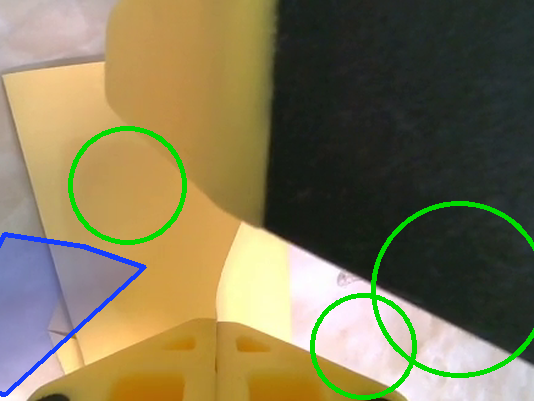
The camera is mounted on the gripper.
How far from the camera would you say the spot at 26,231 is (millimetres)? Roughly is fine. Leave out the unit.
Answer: 105
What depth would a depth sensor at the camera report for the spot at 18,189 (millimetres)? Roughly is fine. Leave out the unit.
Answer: 104
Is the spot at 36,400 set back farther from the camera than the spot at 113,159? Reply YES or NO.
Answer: NO.
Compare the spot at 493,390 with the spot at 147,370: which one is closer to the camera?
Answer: spot at 147,370
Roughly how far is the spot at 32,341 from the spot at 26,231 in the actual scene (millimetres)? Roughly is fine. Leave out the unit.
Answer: 26
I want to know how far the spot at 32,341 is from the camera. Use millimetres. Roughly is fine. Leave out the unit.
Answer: 108
